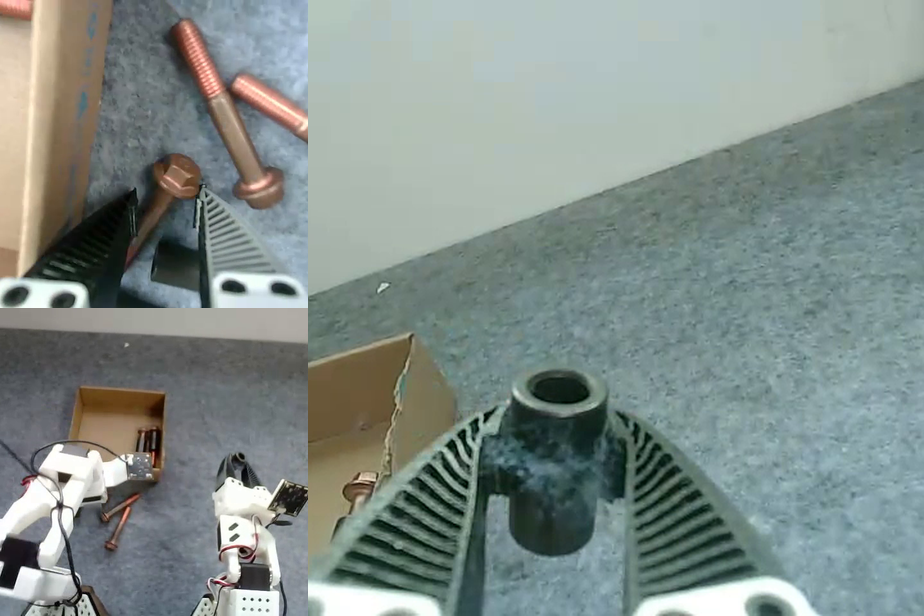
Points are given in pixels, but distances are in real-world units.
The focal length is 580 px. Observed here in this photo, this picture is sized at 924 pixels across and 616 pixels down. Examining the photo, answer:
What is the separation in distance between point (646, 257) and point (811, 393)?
5.92 inches

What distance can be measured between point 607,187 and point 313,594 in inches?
16.19

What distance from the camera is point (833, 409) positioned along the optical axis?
0.800 feet

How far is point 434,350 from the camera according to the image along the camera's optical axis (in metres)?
0.364

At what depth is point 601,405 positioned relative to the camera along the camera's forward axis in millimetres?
105

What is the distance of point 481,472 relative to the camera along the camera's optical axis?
104 millimetres

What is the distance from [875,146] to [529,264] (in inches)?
9.58

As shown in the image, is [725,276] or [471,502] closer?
[471,502]

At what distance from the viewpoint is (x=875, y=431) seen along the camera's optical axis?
0.230 metres

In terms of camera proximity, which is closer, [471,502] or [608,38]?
[471,502]

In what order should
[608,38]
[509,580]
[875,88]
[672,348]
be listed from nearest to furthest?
[509,580] → [672,348] → [608,38] → [875,88]

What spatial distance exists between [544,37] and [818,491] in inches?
12.90

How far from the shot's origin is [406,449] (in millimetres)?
247

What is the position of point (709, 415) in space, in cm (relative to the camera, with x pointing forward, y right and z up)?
(26.0, 4.1, -4.8)

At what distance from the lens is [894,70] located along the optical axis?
0.434 m

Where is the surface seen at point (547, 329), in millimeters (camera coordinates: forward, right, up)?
(345, -41, -13)

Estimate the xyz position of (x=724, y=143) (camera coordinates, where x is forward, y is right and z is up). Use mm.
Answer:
(450, 83, 127)

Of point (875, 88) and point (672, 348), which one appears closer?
point (672, 348)

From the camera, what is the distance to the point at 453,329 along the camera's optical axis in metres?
0.375

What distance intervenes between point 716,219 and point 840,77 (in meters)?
0.157

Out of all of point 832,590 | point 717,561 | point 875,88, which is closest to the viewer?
point 717,561

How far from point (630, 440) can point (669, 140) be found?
36.7 cm

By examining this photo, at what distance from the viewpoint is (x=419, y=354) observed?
0.285 meters
